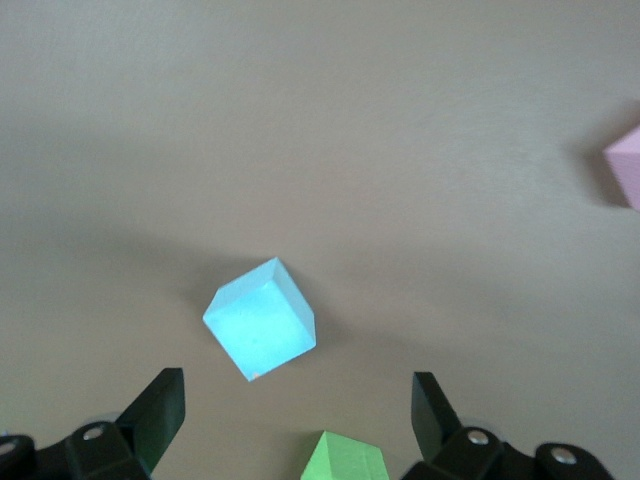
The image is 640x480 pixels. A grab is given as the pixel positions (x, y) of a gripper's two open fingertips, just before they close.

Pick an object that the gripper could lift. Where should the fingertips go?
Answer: [[250, 258], [319, 341]]

